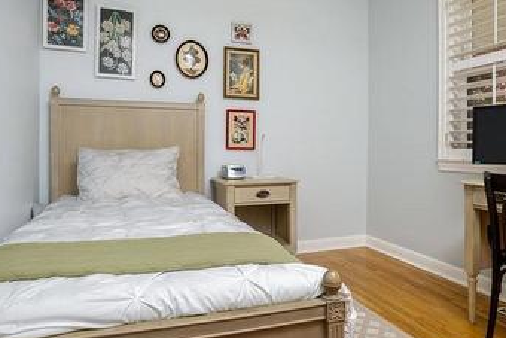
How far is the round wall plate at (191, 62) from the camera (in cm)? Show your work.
Endpoints: (191, 39), (191, 79)
Physical size ≈ 33.9 cm
Apparent size = 79 − 39 = 40 px
Focal length ≈ 370 px
Depth = focal length × physical size ÷ apparent size = 370 × 33.9 ÷ 40 = 313.6 cm
